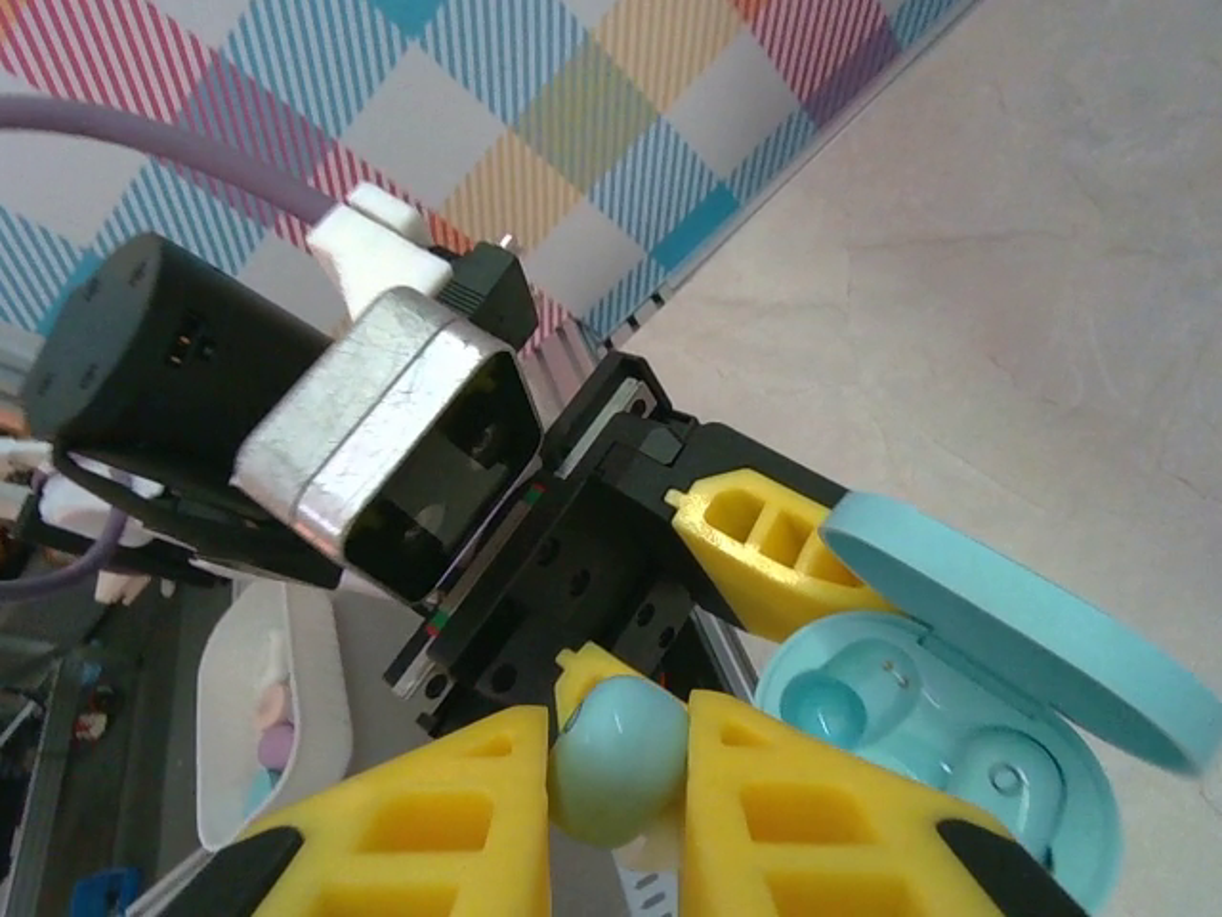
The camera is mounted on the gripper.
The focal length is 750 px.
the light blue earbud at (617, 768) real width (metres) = 0.013
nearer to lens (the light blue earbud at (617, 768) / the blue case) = light blue earbud
